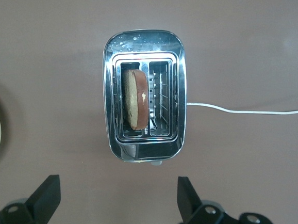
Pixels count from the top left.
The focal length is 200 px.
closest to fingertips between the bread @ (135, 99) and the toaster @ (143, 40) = the bread
